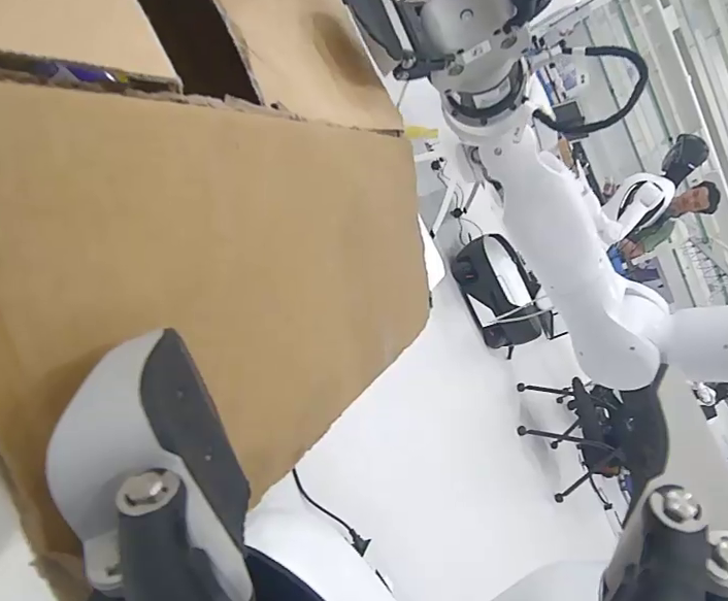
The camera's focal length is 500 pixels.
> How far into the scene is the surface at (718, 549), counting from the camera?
7.1 centimetres.
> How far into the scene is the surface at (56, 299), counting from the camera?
10.3 centimetres.
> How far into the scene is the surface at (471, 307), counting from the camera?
303.1 centimetres.
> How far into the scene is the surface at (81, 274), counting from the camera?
10.7 centimetres.
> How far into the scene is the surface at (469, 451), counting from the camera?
228.1 centimetres.
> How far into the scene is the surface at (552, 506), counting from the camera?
278.1 centimetres.
